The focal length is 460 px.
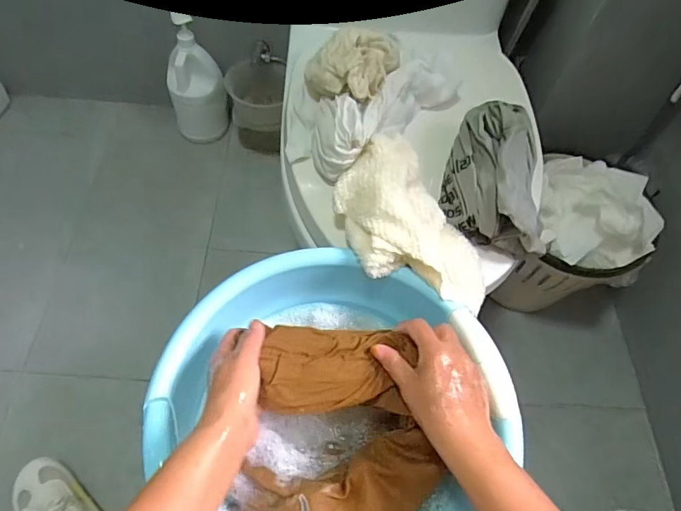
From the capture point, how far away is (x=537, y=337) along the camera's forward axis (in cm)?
92.6

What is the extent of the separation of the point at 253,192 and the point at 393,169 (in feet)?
2.137

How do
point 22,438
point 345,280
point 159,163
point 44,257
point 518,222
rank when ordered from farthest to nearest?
1. point 159,163
2. point 44,257
3. point 22,438
4. point 345,280
5. point 518,222

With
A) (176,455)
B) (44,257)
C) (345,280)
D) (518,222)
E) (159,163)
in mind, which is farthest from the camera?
(159,163)

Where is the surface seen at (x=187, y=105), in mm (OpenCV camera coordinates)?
(-364, -356, 1064)

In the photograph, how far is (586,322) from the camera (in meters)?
1.028

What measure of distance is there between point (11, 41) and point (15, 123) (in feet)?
0.664

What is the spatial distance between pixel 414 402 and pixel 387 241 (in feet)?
0.536

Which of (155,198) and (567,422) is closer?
(567,422)

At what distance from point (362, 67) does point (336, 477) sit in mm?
463

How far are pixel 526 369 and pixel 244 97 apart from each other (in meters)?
0.854

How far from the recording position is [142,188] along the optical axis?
104.9 cm

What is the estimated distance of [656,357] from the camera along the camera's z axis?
0.888 m

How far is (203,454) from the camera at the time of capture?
342 millimetres

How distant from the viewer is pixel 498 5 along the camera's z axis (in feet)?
2.655

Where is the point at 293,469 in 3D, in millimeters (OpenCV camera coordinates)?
(-49, 220, 467)

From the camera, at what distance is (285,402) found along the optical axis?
0.444 meters

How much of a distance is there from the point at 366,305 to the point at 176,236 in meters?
0.608

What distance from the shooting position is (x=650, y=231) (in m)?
0.753

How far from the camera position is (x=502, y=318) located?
937 millimetres

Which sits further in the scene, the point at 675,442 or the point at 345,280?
the point at 675,442

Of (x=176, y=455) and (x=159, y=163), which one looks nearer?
(x=176, y=455)

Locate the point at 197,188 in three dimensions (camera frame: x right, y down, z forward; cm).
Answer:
(-34.2, -16.0, 106.8)
